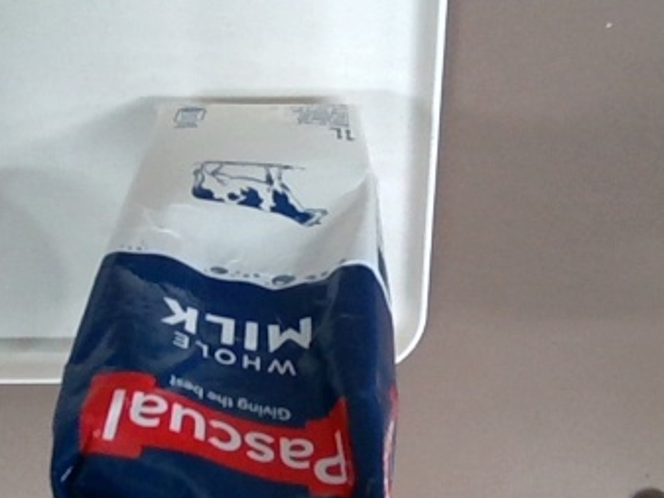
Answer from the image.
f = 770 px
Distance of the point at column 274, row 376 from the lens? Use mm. 155 mm.
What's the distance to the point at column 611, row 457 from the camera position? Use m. 0.404 m.
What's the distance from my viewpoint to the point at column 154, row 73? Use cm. 29.5 cm.
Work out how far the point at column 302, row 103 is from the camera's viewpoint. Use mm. 301 mm.
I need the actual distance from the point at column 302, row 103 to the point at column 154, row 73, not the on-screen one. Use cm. 5.9 cm.
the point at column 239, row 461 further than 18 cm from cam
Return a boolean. False
